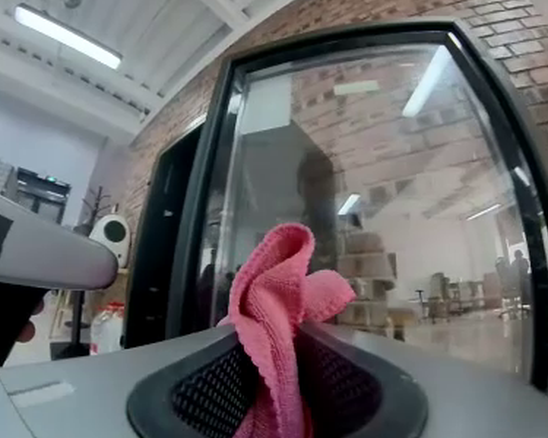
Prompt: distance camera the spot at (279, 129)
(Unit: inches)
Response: 10.7 inches

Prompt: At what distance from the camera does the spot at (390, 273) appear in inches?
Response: 7.4 inches

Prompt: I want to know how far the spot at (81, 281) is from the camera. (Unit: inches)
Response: 3.3 inches

